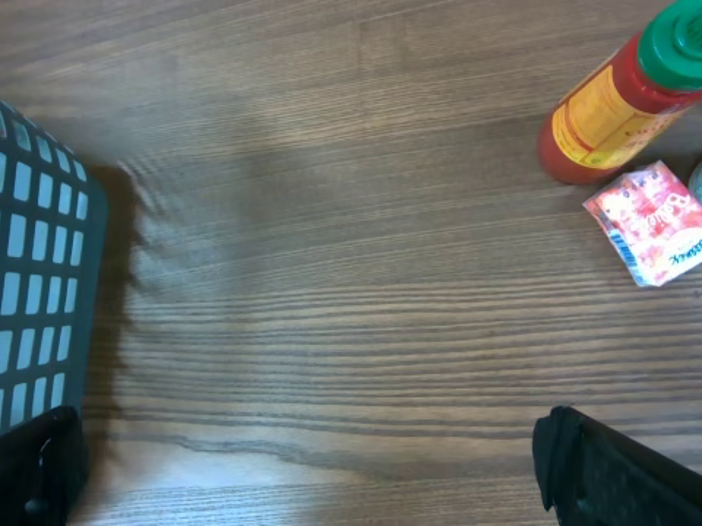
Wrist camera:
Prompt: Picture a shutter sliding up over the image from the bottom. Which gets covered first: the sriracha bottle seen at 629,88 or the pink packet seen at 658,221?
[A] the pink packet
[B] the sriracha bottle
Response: [A] the pink packet

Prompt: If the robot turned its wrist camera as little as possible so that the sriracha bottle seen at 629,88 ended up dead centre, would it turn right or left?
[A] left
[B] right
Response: [B] right

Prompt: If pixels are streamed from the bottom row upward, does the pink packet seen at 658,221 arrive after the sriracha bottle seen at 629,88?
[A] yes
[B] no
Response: [B] no

